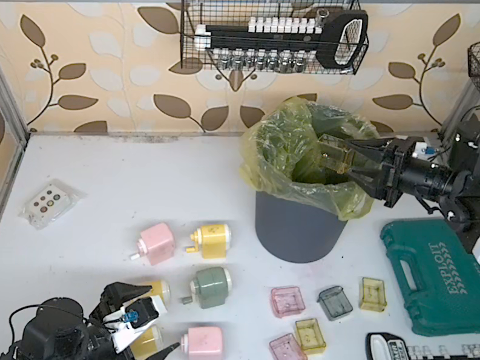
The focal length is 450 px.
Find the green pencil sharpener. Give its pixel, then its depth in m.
(210, 286), 0.866 m
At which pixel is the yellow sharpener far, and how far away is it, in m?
(210, 241), 0.944 m
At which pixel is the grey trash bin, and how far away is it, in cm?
(289, 235), 100.2 cm
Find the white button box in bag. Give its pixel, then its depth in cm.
(52, 199), 105.1 cm
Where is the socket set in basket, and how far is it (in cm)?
(338, 39), 85.0 cm
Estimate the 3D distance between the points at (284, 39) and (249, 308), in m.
0.543
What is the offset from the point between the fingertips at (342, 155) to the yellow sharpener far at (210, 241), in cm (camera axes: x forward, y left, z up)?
19.7, 22.0, -17.2
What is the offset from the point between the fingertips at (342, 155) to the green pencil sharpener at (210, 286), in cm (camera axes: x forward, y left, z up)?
11.8, 22.2, -24.8
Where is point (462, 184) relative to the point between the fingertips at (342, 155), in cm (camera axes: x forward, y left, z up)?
-14.7, -11.7, -4.6
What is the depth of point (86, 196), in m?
1.087
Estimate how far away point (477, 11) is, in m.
0.980
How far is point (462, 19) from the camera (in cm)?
99.6
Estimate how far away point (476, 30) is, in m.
1.015
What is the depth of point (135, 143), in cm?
121.7
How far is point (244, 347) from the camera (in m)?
0.871
